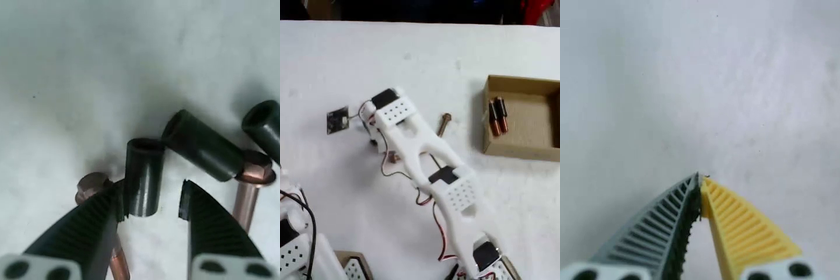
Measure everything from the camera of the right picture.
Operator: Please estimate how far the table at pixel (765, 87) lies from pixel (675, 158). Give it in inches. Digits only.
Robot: 2.7
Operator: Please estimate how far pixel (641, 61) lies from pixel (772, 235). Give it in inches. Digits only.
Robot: 5.2
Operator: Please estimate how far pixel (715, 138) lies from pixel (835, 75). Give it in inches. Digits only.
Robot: 3.2
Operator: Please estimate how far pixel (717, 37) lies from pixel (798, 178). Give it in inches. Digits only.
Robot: 3.9
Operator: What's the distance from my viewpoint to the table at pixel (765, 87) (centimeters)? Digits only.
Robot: 15.8
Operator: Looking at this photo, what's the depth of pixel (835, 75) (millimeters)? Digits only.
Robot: 154
